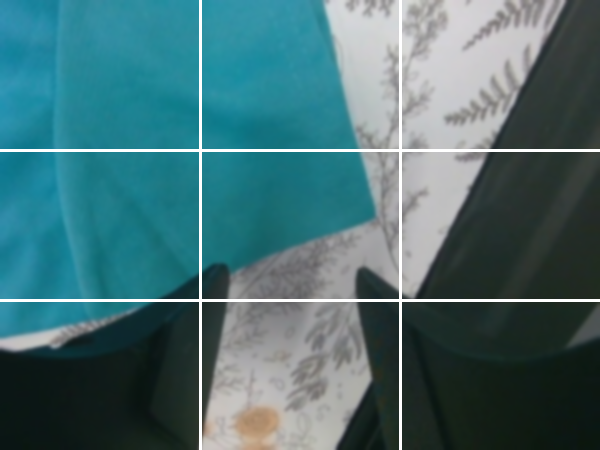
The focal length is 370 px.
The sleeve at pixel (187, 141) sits 2.6 inches from the gripper's fingertips.
